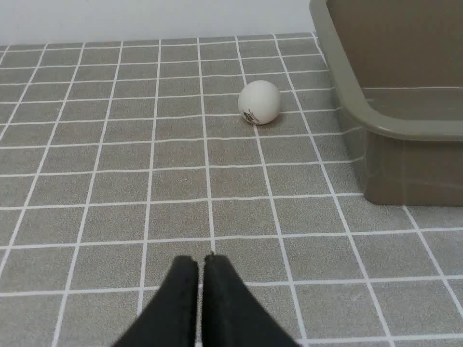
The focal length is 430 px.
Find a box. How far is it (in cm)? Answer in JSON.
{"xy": [411, 164], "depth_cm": 28.5}
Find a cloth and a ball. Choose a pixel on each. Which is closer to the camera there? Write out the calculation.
Cloth: pixel (73, 183), depth ≈ 34.8 cm
Ball: pixel (259, 102), depth ≈ 39.8 cm
Depths: 34.8 < 39.8
Closer to the camera: cloth
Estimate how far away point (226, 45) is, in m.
0.54
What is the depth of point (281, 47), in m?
0.54
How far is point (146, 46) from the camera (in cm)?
53.7
